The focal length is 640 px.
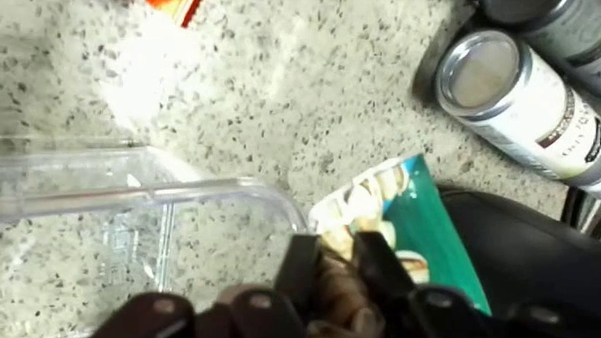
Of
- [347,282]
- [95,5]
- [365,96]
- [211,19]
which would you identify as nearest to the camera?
[347,282]

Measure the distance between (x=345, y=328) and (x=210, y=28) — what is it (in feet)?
0.592

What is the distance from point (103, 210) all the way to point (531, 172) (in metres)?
0.327

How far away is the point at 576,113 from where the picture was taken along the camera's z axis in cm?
39.0

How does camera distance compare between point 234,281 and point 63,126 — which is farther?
point 234,281

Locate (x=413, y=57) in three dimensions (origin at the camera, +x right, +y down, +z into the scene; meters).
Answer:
(0.062, -0.062, 0.370)

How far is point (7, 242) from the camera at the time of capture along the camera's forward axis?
255 mm

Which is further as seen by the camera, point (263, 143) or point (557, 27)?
point (557, 27)

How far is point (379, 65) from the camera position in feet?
1.167

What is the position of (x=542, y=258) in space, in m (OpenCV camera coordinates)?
(0.127, 0.048, 0.355)

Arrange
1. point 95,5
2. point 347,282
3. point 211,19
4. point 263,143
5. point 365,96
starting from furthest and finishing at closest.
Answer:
1. point 365,96
2. point 263,143
3. point 211,19
4. point 95,5
5. point 347,282

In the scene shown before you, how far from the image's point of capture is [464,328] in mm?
120

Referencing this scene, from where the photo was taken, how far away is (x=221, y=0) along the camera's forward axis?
0.280 metres

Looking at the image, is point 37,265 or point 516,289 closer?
point 37,265

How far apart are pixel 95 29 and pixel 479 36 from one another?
0.218m

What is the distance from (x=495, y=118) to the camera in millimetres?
366

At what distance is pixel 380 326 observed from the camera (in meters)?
0.138

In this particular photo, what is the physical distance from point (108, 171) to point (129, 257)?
48mm

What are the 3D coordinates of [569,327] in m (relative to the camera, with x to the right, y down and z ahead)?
(0.049, 0.029, 0.122)

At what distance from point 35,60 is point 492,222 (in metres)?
0.265

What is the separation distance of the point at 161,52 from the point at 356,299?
6.53 inches

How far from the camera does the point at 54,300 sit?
0.278 meters

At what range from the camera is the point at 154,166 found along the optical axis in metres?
0.287
